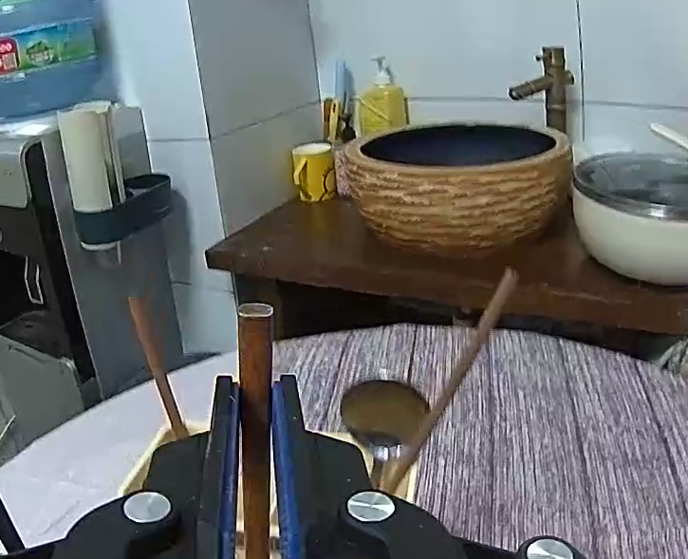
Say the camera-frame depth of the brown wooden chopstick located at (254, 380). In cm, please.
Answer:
12.5 centimeters
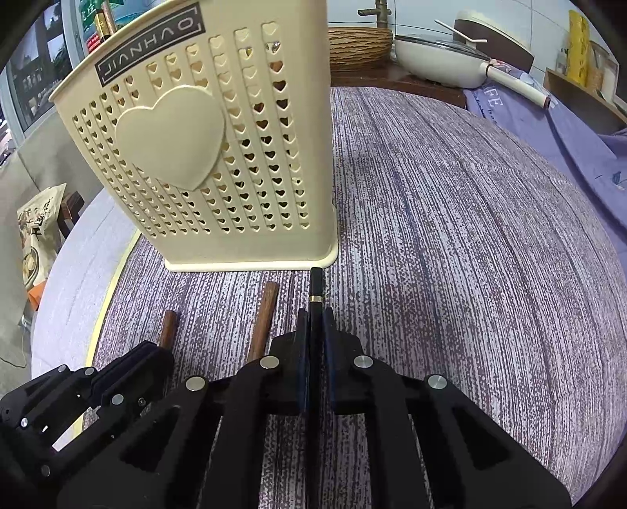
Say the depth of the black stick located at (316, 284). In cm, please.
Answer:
13.8 centimeters
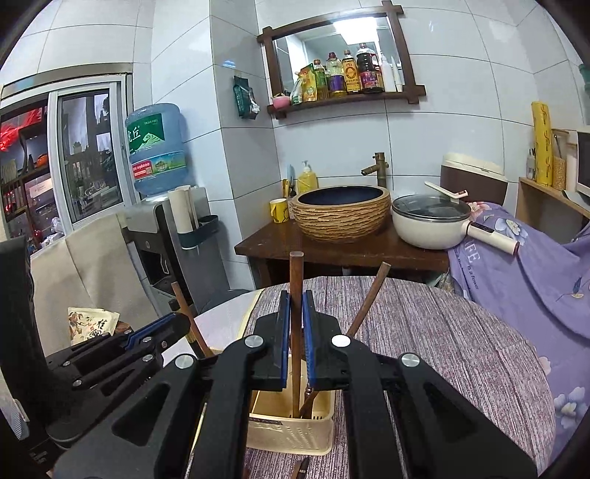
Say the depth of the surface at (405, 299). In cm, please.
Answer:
45.2 centimeters
